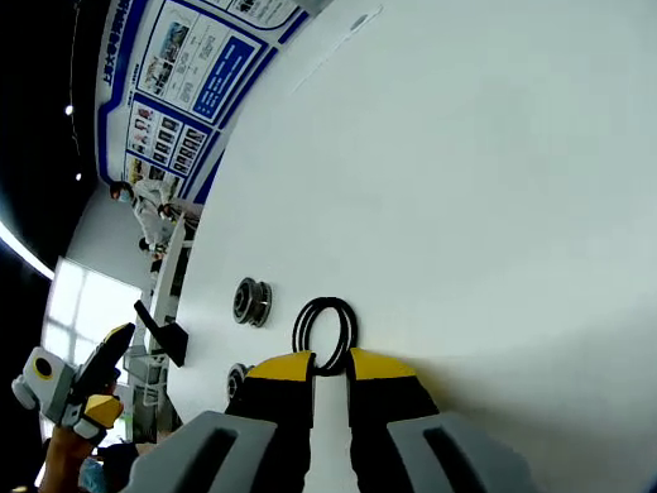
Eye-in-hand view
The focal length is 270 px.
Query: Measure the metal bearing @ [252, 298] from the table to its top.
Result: 20 millimetres.
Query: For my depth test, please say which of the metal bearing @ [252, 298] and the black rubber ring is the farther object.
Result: The metal bearing.
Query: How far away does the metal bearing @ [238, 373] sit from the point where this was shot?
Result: 174 millimetres.
